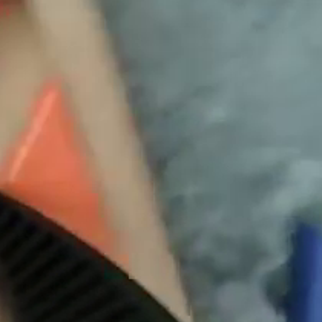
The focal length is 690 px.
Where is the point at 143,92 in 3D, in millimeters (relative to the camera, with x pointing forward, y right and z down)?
(131, -3, -13)

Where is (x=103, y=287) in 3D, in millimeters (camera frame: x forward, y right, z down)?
(99, -8, 18)

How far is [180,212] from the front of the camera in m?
0.139

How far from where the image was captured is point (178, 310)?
137 mm

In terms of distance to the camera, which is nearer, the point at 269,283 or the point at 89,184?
the point at 89,184

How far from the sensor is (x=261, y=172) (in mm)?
140

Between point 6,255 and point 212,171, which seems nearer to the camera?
point 6,255

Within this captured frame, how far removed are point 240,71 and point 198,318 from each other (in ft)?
0.165

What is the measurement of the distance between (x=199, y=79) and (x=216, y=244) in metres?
0.033

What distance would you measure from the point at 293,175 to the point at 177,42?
0.035 meters

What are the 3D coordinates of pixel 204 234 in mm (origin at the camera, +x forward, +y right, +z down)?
(141, 8, 14)

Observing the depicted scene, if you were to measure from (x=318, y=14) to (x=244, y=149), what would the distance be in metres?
0.028

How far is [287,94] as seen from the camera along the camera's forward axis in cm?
13.8

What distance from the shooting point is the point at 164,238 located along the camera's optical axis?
0.135 m

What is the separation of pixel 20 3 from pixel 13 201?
1.33 inches

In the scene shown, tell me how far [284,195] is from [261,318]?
0.026 meters

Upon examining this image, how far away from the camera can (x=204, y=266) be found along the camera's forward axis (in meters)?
0.143

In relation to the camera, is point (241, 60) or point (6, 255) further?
point (241, 60)

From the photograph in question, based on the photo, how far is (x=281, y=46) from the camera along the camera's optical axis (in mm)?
135

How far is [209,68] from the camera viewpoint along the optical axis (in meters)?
0.133

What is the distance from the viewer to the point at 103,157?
12.4cm
